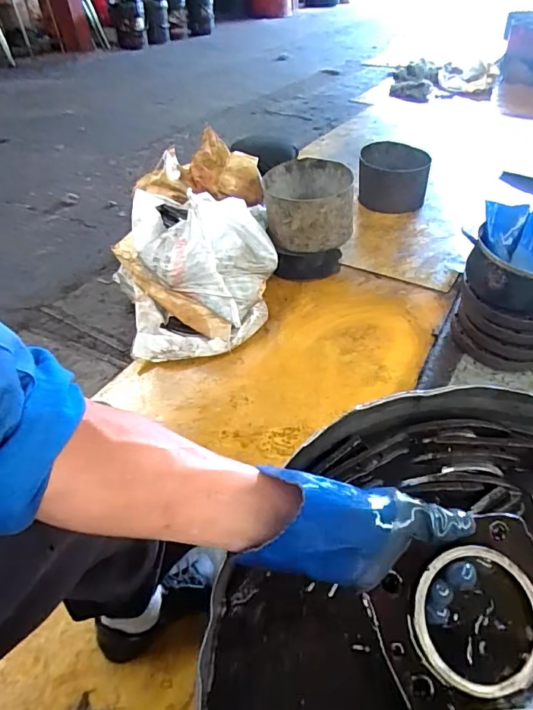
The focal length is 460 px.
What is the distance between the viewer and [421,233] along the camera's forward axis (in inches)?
65.48

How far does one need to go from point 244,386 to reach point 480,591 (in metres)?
0.775

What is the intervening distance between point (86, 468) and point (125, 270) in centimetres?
101.8

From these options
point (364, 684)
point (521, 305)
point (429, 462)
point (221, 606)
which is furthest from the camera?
point (521, 305)

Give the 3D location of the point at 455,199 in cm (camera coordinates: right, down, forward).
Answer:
(80.0, -66.4, 183.8)

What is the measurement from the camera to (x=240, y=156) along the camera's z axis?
1.398 meters

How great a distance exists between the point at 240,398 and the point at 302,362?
19.5 centimetres

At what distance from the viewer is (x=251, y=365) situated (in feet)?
4.020

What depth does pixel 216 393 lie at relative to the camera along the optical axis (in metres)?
1.175

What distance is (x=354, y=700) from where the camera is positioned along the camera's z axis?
0.433 meters

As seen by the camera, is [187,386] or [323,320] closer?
[187,386]

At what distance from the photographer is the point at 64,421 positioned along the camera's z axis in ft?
1.137

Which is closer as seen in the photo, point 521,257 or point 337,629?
point 337,629

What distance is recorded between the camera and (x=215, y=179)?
1377mm

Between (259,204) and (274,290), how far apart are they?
0.918 feet

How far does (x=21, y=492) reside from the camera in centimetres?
33.4

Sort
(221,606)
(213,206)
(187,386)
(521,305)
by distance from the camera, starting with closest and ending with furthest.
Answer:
(221,606), (521,305), (187,386), (213,206)

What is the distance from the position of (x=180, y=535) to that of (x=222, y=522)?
3.4 cm

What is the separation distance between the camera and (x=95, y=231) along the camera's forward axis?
5.595 ft

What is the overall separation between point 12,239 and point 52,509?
156.2cm

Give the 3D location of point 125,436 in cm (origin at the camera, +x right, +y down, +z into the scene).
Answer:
(-10.9, 6.2, 38.5)

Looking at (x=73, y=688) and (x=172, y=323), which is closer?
(x=73, y=688)

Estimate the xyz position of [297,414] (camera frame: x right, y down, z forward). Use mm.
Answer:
(79, 139, 1130)
